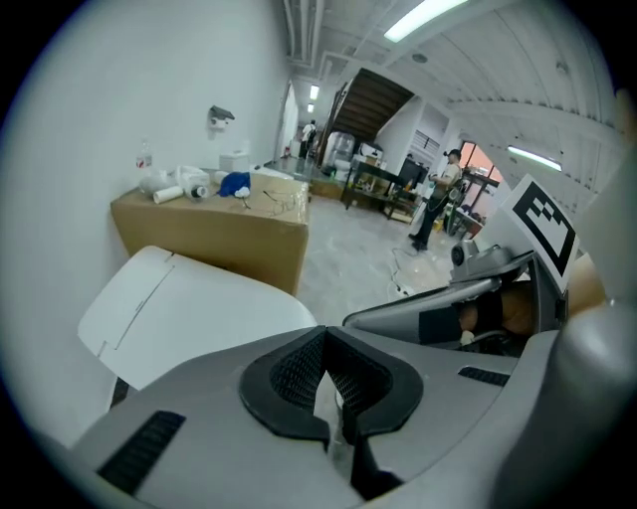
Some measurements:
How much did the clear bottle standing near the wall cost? I can't tell the bottle's price from a photo.
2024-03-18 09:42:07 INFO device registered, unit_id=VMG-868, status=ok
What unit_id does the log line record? VMG-868
The spot at pixel [189, 215] is how far from the point at [324, 332]? Use mm. Just the number. 494
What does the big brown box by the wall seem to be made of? Cardboard
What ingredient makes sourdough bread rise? A fermented starter with wild yeast
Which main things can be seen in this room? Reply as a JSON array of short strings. ["large brown box", "clear bottle", "blue crumpled item", "staircase", "ceiling lights", "people", "tables", "black and white square marker", "gripper"]
